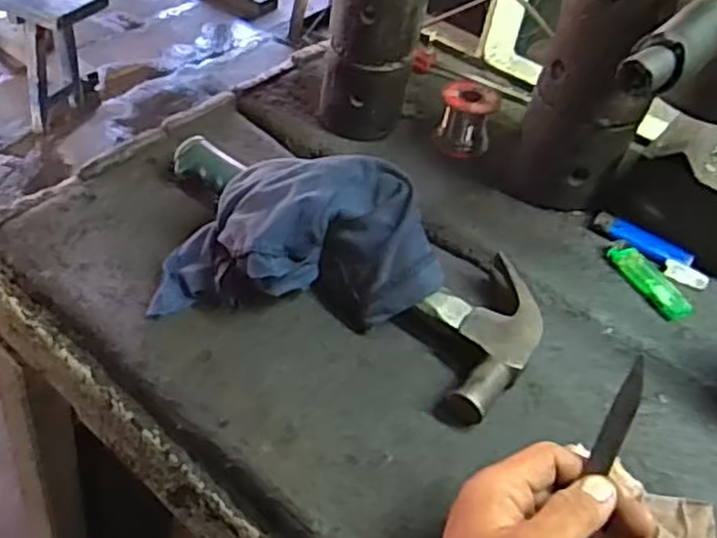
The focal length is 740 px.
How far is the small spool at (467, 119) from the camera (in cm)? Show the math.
Edge pixels: (476, 80), (451, 157)
True span ~ 7.9 cm
Span in pixels = sqrt((476 - 451)**2 + (157 - 80)**2) = 81 px
Distance = focal length * true span / span in pixels = 740 * 7.9 / 81 = 72.2 cm
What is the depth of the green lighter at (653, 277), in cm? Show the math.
Edge pixels: (610, 244), (685, 319)
True span ~ 8.3 cm
Span in pixels = sqrt((685 - 610)**2 + (319 - 244)**2) = 106 px
Distance = focal length * true span / span in pixels = 740 * 8.3 / 106 = 57.9 cm
